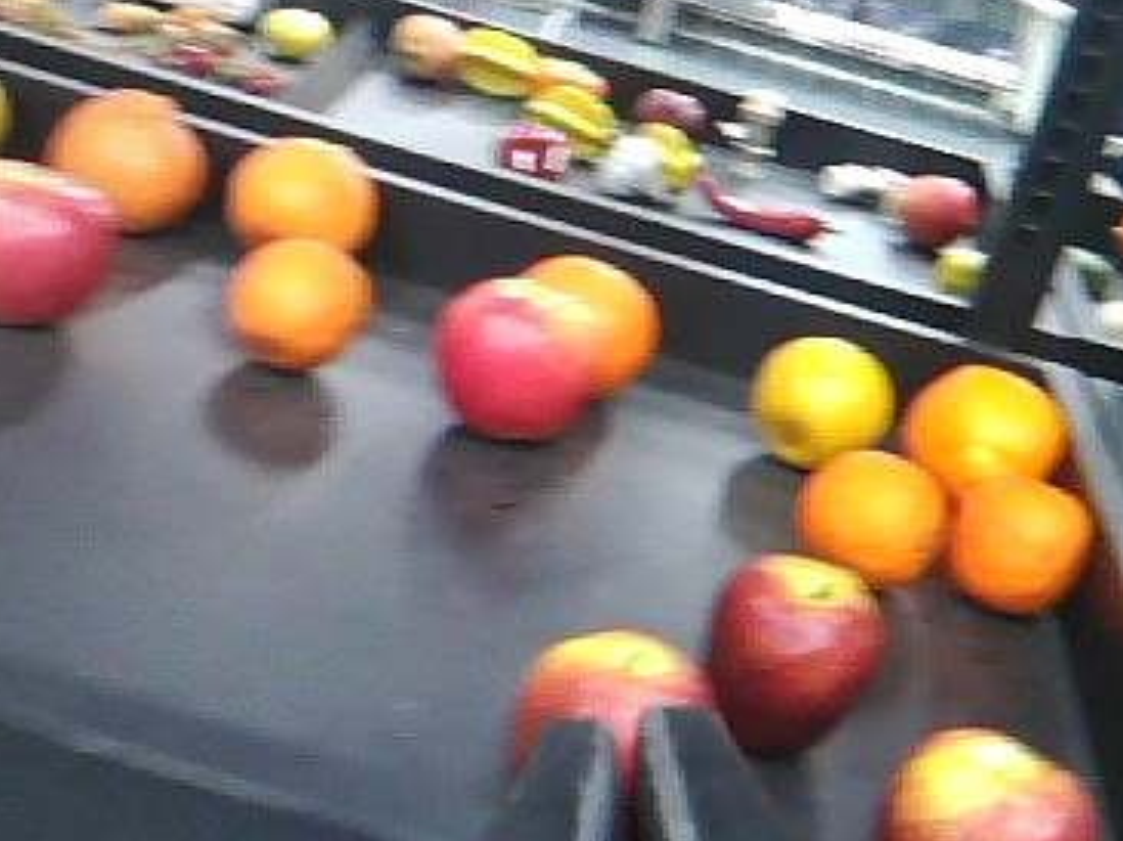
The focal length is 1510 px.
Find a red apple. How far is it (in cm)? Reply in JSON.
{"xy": [19, 231], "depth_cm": 81.7}
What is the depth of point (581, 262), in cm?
96.3
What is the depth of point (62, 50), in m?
1.208
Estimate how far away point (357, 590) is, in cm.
68.0
